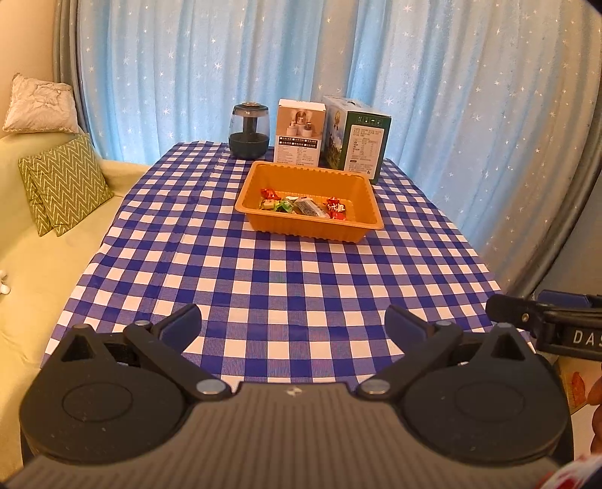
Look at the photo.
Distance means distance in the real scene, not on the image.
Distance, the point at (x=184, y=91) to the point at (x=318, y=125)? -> 68cm.
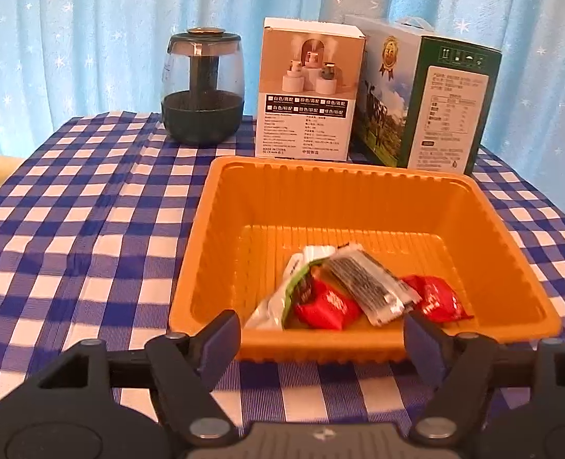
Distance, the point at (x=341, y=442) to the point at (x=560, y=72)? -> 91cm.
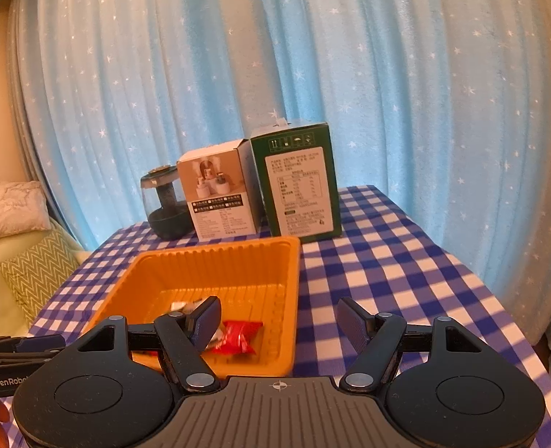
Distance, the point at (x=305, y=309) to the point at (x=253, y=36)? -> 63cm.
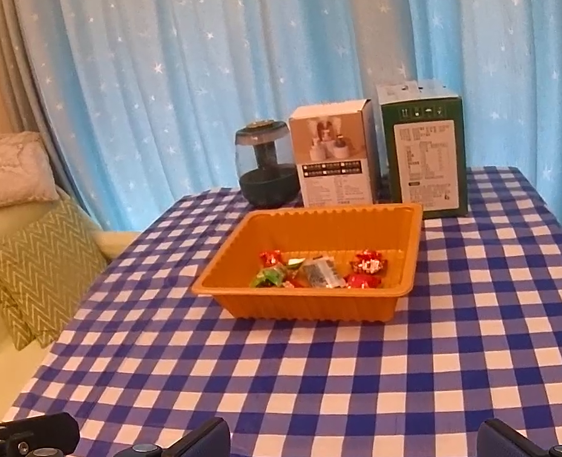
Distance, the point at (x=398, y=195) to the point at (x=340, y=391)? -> 39cm.
